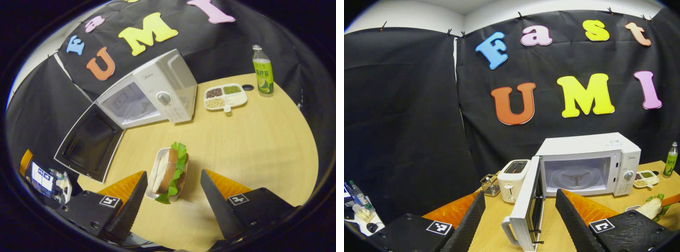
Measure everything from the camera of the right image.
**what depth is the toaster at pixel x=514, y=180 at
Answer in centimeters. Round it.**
approx. 51 cm

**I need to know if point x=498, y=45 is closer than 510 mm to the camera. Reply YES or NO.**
NO

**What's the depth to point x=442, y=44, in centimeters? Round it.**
approx. 88 cm

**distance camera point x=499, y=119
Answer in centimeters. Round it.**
approx. 94 cm

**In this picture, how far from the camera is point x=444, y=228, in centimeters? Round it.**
approx. 6 cm

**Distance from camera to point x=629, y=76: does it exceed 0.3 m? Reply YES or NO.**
YES

